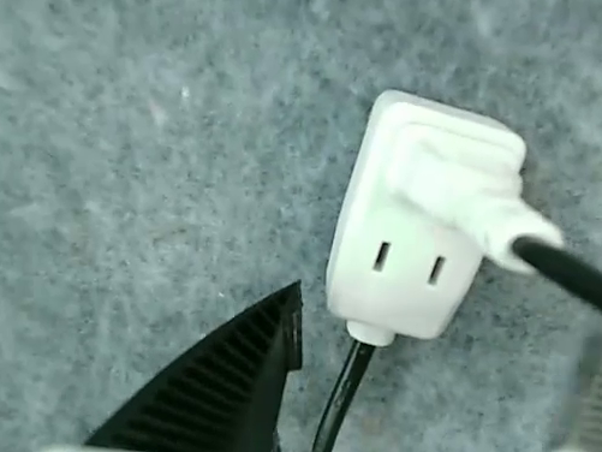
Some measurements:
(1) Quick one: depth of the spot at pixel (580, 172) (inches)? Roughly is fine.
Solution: 5 in
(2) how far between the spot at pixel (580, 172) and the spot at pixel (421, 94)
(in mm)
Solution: 41 mm
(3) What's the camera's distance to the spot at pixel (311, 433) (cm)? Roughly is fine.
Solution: 16 cm
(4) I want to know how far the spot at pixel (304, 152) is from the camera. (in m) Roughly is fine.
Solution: 0.12 m
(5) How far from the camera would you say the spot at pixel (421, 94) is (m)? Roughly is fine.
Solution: 0.11 m
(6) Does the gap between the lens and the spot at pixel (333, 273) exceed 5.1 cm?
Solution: yes
